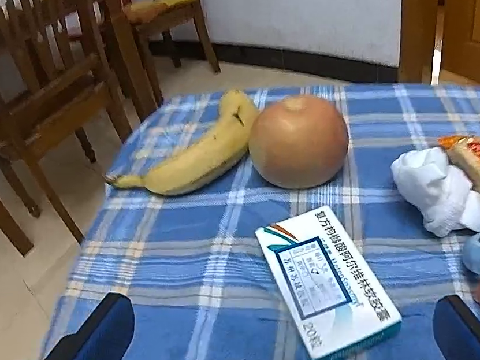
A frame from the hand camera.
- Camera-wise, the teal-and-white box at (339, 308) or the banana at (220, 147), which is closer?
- Looks like the teal-and-white box.
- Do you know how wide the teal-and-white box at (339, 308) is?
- Looks like 4.8 centimetres.
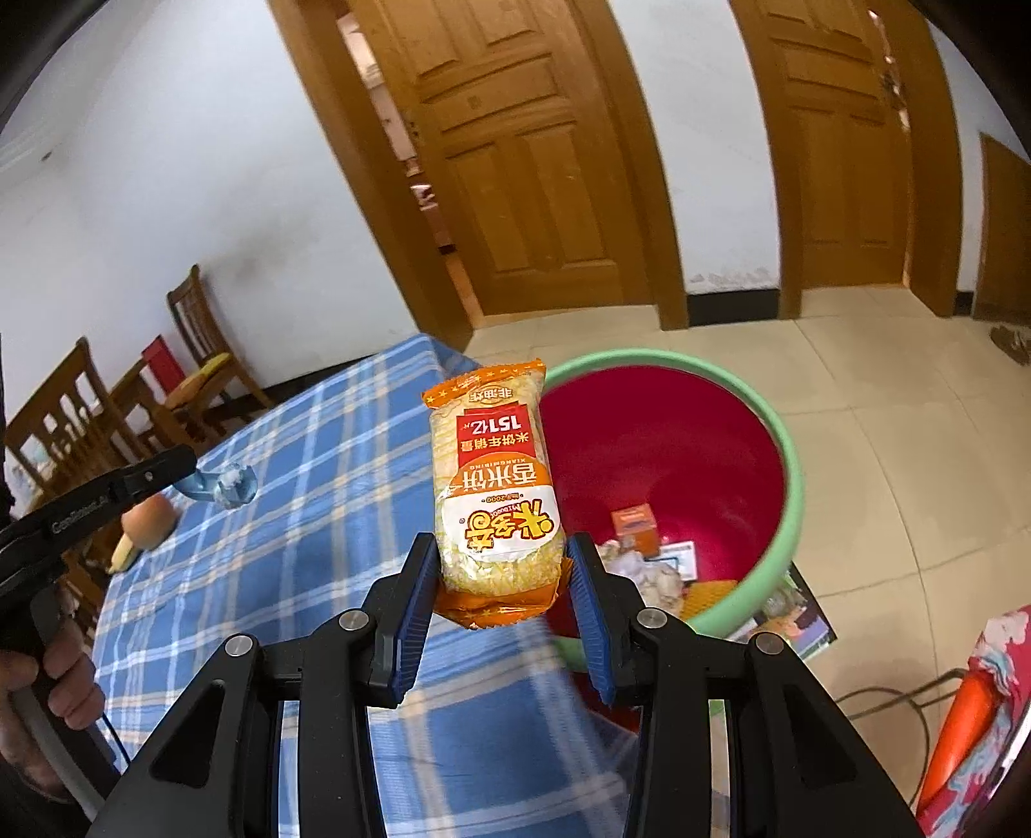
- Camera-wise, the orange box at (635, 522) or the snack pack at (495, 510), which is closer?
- Looks like the snack pack.
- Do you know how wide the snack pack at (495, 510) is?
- Looks like 3.6 centimetres.
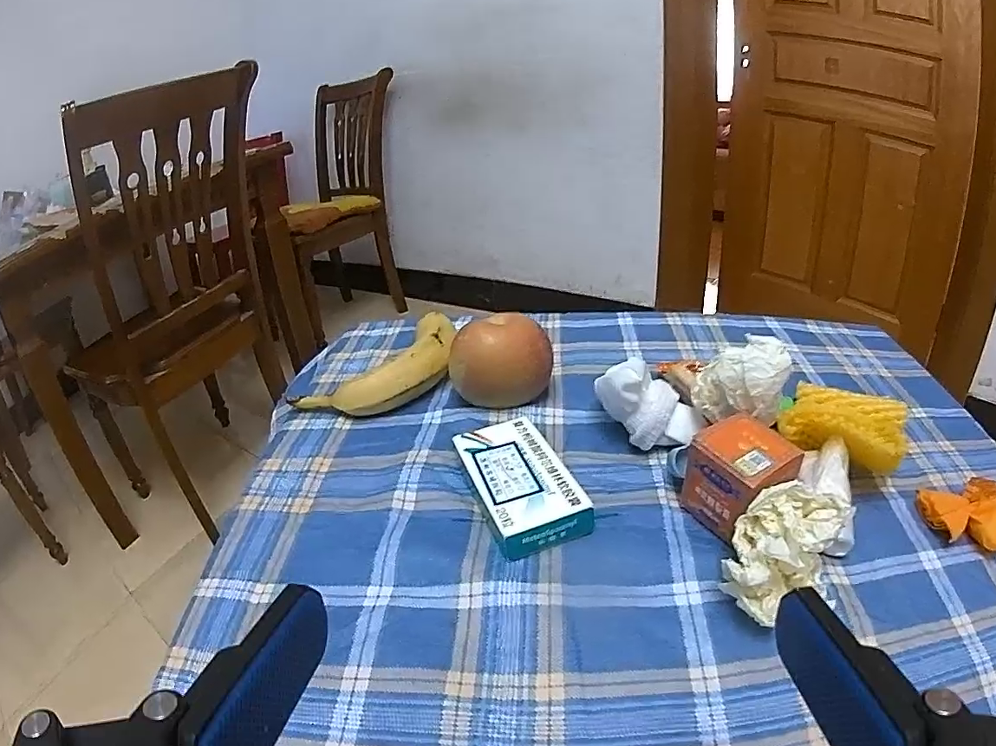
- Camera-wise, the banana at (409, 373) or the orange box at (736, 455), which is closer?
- Looks like the orange box.
